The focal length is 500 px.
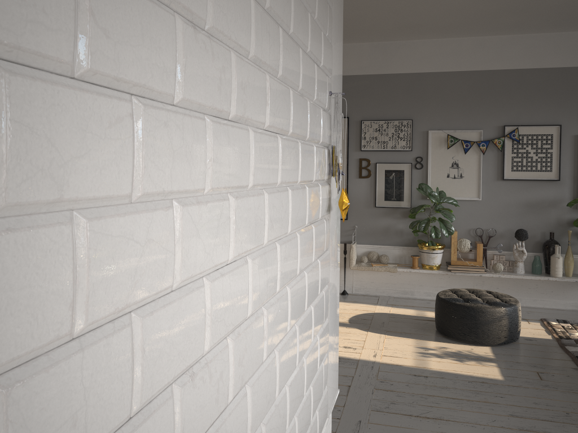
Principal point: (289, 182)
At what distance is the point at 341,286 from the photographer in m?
6.04

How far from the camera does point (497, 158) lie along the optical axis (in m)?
5.58

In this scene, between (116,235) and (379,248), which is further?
(379,248)

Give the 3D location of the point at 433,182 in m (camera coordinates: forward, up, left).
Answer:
(5.74, 0.00, -1.66)

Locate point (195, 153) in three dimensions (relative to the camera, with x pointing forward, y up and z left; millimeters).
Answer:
(684, 39, 129)

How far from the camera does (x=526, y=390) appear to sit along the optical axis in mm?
3383

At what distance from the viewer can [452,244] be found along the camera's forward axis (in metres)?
5.47

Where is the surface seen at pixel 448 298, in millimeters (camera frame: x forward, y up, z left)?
(4465, -1039, -1426)

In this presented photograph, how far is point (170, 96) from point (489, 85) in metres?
5.60

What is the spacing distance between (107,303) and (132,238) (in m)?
0.07

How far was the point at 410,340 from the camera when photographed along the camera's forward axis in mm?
4353

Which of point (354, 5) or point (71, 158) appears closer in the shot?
point (71, 158)

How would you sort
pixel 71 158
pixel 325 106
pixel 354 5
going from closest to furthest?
1. pixel 71 158
2. pixel 325 106
3. pixel 354 5

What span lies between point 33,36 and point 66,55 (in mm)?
39

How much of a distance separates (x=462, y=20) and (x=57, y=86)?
17.0ft

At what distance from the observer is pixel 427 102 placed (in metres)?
5.76

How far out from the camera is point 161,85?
23.4 inches

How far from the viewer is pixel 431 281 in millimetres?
5789

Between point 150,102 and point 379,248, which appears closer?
point 150,102

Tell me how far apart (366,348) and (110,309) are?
155 inches

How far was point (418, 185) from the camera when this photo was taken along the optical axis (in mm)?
5429

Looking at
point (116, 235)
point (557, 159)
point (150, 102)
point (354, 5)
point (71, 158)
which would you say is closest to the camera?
point (71, 158)

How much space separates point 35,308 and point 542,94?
5.96 m
